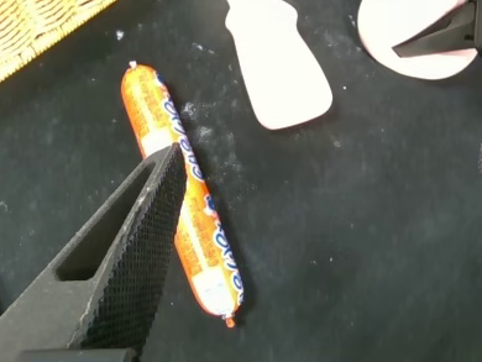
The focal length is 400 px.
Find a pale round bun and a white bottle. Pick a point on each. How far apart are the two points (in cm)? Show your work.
Pale round bun: at (408, 0), depth ~ 30.5 cm
White bottle: at (287, 84), depth ~ 26.7 cm
Gap across the image ~ 11.7 cm
Depth gap = 30.5 - 26.7 = 3.8 cm
Total distance = sqrt(gap across the image**2 + depth gap**2) = sqrt(11.7**2 + 3.8**2) = 12.3 cm
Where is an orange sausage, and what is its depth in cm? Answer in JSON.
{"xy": [202, 240], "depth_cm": 23.0}
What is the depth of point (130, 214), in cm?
8.3
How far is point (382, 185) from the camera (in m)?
0.28
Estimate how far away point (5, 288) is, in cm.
22.7
